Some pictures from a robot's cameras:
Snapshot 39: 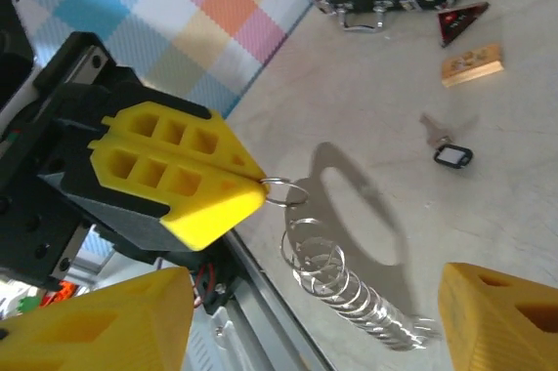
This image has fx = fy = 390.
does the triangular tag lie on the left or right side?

right

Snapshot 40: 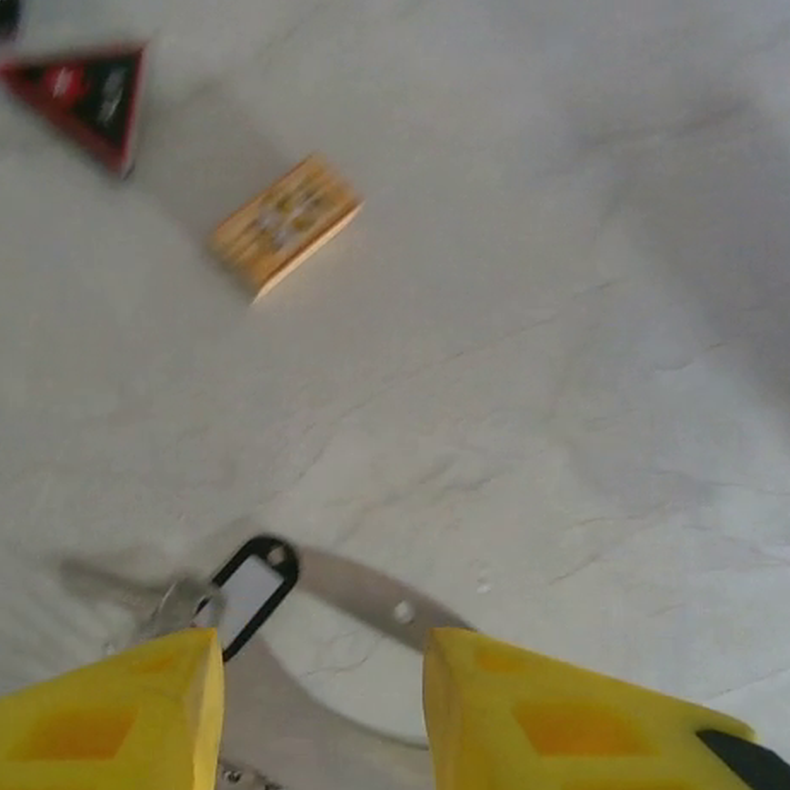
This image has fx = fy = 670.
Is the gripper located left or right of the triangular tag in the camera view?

right

